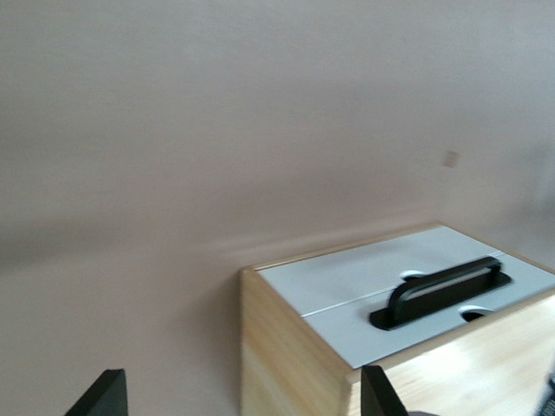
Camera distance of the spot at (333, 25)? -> 42.8 cm.
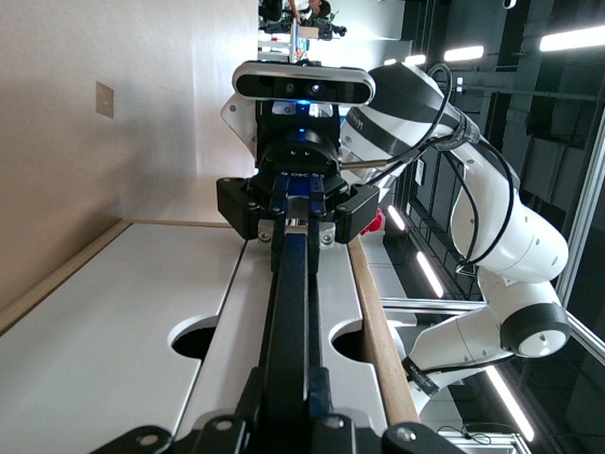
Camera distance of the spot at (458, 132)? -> 50.9 cm.
